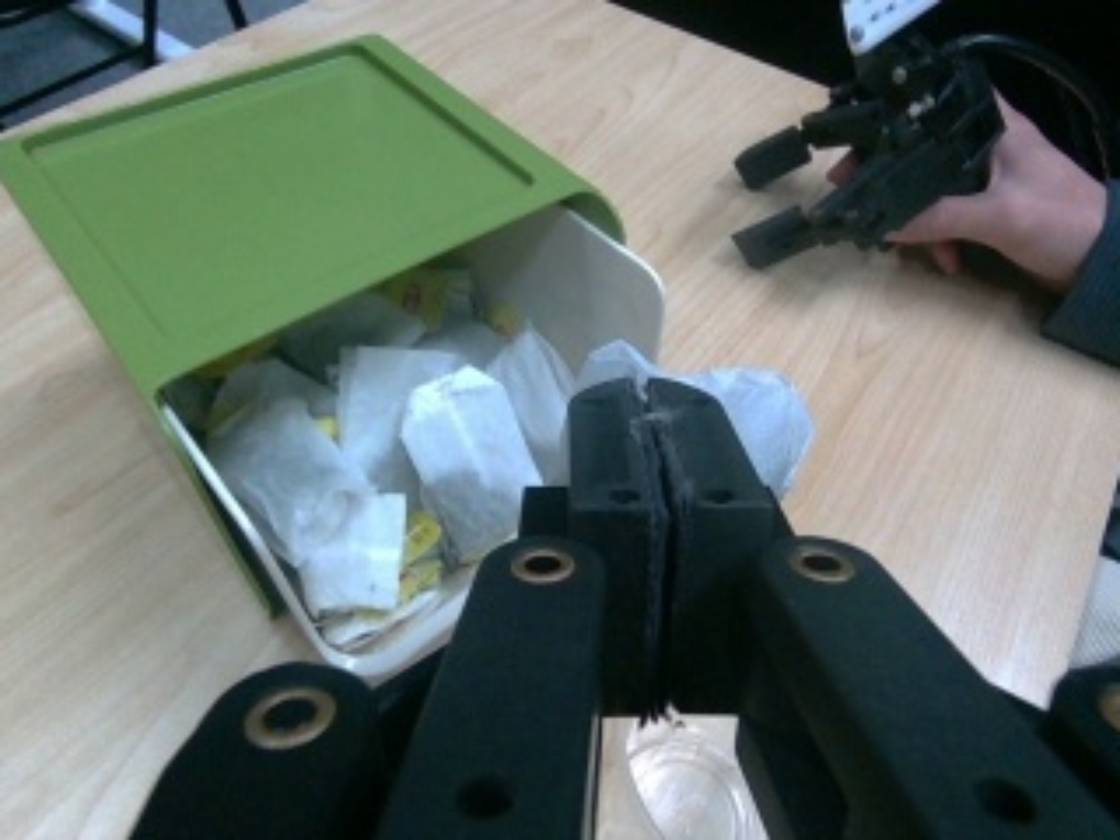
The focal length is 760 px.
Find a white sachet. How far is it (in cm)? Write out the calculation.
Position in the image: (460, 428)
Endpoints: (426, 482), (524, 444)
Span in the image = √((524 - 426)² + (482 - 444)²) = 105 px
Actual span ≈ 3.6 cm
Depth = focal length · actual span / span in the image = 760 · 3.6 / 105 = 26.1 cm
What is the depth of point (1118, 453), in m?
0.357
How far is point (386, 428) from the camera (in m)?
0.257
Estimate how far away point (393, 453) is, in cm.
25.9
